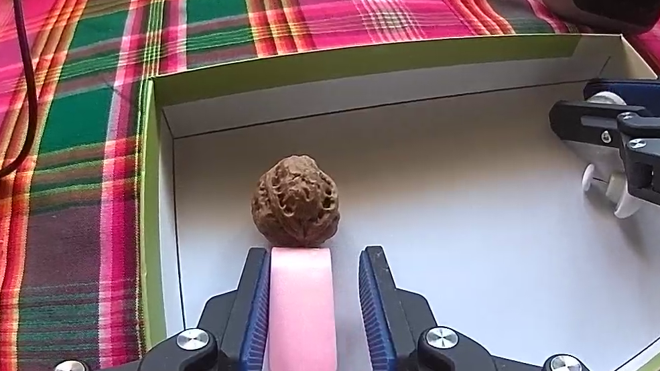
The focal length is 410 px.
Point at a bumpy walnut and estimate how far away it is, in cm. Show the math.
Location: (297, 202)
Edge pixels: (251, 203), (338, 199)
Apparent span = sqrt((338 - 251)**2 + (203 - 199)**2) = 87 px
Real span ~ 2.7 cm
Depth = focal length * real span / apparent span = 410 * 2.7 / 87 = 12.7 cm
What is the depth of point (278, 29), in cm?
21.6
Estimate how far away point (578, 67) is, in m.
0.189
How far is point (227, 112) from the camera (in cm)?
16.2
